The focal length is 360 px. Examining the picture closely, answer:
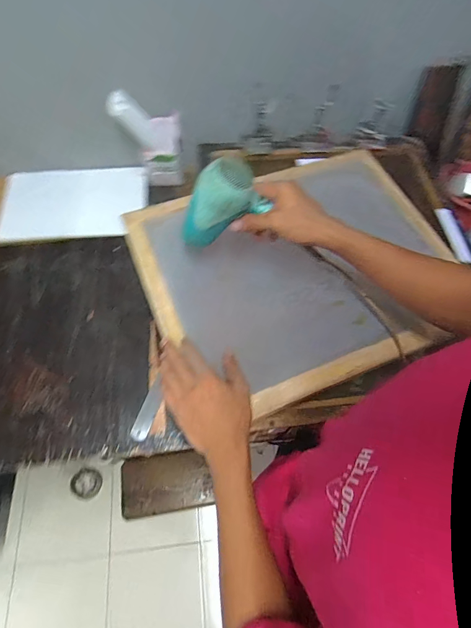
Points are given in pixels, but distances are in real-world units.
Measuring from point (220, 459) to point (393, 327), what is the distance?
318 millimetres

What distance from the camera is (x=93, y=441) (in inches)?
24.71

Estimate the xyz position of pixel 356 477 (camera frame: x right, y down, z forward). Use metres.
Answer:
(0.084, 0.113, 0.247)

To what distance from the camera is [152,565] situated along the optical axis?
1.179 m

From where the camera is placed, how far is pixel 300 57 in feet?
2.081

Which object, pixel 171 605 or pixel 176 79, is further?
pixel 171 605

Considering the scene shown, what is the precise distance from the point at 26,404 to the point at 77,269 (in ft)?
0.954

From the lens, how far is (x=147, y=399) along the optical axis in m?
0.653

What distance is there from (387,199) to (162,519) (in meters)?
1.186

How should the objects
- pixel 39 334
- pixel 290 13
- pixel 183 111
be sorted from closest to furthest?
pixel 290 13
pixel 39 334
pixel 183 111

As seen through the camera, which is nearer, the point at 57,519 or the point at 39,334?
the point at 39,334

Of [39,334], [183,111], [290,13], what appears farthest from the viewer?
[183,111]

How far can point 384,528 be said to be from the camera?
21.8cm

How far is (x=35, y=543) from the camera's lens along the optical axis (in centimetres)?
116.3

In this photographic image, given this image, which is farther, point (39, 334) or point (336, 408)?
point (39, 334)

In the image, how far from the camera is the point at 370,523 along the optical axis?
222mm

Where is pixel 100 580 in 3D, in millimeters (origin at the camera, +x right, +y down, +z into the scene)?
(-441, 872, 1171)

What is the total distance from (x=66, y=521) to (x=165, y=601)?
1.357 ft

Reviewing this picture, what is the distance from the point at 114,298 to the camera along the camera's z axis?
2.374ft

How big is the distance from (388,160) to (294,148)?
0.198 m

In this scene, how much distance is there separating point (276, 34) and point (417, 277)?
0.452 meters

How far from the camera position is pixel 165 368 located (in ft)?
1.551

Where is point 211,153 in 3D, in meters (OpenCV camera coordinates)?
(-0.050, -0.338, 0.754)
